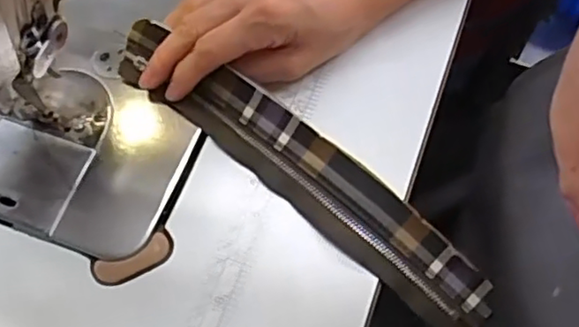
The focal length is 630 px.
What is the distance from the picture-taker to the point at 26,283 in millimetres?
340

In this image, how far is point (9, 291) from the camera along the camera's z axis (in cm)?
33.9

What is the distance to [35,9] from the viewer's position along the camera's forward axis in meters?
0.28

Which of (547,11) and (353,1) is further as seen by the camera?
(547,11)

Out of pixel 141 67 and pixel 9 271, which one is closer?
pixel 9 271

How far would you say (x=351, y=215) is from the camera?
346 millimetres

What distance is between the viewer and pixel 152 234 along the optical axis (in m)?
0.35

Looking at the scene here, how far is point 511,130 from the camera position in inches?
12.95

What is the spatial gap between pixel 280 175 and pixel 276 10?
0.297 ft

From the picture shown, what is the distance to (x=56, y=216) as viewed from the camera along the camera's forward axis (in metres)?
0.35

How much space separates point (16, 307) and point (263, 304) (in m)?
0.13

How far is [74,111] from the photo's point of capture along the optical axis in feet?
1.24

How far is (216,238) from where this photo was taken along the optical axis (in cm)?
34.6

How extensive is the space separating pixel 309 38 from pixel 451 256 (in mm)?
144

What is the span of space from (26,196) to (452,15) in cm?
28.1

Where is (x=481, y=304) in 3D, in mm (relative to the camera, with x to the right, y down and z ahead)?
(102, 75, 336)

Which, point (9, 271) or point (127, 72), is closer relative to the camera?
point (9, 271)

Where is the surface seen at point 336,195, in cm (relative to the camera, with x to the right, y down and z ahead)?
(2.6, 1.8, 34.9)

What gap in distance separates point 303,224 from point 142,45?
0.467 feet

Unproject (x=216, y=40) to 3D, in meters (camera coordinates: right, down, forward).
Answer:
(-0.039, -0.067, 0.342)

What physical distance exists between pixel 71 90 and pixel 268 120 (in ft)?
0.41

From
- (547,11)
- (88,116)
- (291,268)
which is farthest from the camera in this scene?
(547,11)

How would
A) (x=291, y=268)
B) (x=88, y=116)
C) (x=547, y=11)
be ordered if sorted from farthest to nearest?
(x=547, y=11) > (x=88, y=116) > (x=291, y=268)
